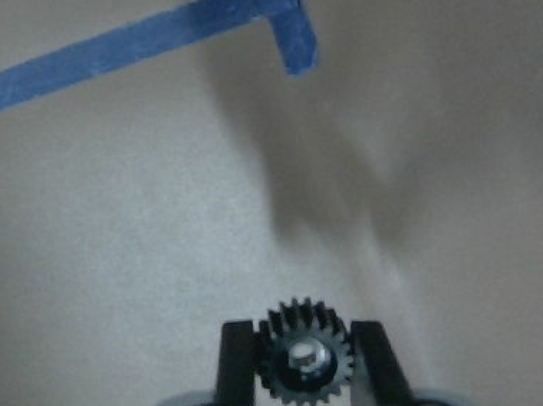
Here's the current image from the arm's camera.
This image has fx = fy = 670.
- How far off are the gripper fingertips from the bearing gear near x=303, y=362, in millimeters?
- 7 millimetres
